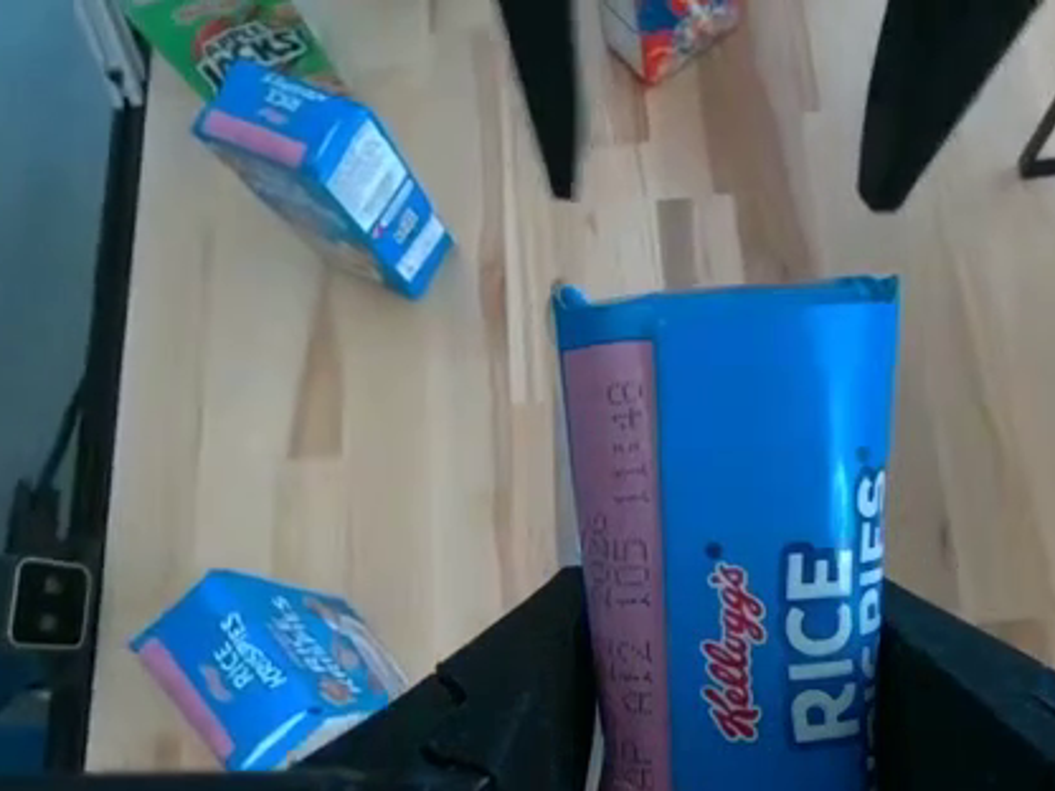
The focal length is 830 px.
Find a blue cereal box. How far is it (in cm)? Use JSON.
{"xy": [295, 138], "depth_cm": 35.1}
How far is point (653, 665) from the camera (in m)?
0.081
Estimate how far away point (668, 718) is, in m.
0.081
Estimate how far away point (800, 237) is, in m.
0.459
